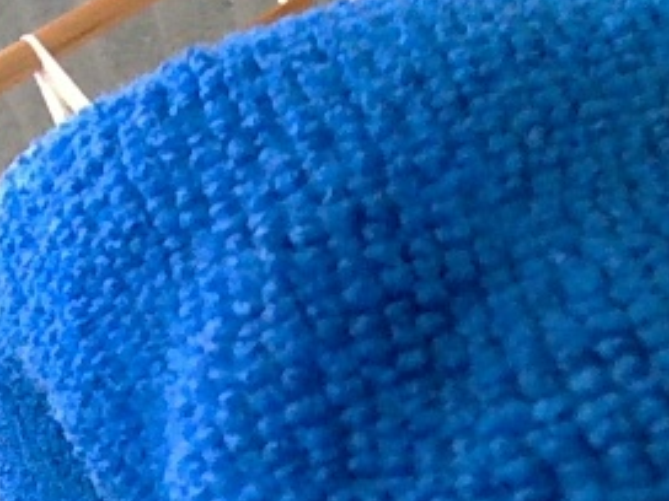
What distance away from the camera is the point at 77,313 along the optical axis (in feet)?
0.230

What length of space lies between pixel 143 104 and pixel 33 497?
0.137ft

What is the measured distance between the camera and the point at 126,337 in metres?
0.068

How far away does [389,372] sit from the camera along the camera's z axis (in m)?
0.061

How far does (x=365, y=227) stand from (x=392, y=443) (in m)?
0.014

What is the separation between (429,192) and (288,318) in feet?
0.040

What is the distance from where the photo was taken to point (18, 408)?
83mm

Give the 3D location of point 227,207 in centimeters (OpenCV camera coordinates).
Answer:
(-0.7, -0.3, 6.7)

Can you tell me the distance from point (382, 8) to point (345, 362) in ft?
0.091

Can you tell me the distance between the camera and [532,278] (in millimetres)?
63

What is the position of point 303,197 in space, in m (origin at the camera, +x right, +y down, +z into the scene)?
(-0.002, -0.003, 0.065)

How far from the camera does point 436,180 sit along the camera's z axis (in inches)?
2.56

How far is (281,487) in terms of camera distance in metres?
0.060

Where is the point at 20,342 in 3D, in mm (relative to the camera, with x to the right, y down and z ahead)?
(-24, 7, 75)

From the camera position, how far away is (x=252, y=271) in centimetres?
6.4

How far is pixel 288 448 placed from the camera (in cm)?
6.0
